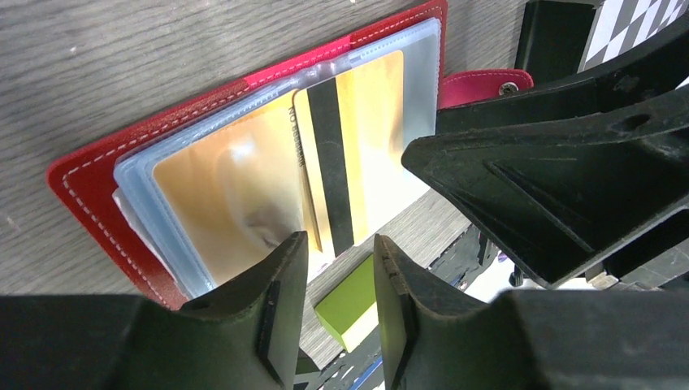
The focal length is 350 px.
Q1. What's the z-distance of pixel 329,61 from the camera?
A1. 4.9 inches

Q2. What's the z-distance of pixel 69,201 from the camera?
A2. 3.5 inches

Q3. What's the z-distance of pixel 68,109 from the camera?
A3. 3.3 inches

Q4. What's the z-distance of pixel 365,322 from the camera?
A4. 7.7 inches

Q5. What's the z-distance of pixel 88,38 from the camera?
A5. 3.2 inches

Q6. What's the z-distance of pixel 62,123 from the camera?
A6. 3.3 inches

